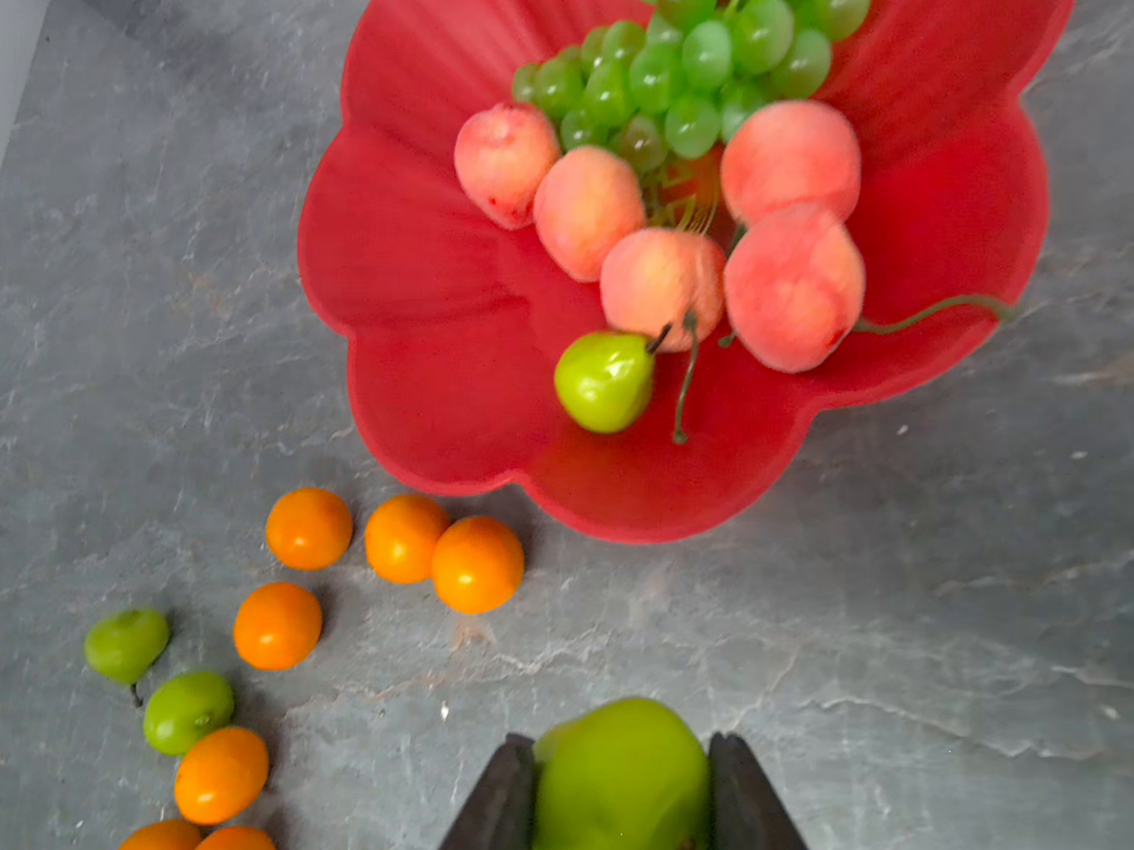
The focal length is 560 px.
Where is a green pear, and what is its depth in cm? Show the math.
Position in the image: (620, 823)
Edge pixels: (533, 820), (710, 826)
Span in pixels = √((710 − 533)² + (826 − 820)²) = 177 px
Real span ≈ 2.6 cm
Depth = focal length × real span ÷ span in pixels = 560 × 2.6 ÷ 177 = 8.2 cm
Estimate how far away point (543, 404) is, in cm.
20.4
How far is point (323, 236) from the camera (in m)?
0.222
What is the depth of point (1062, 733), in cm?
15.4
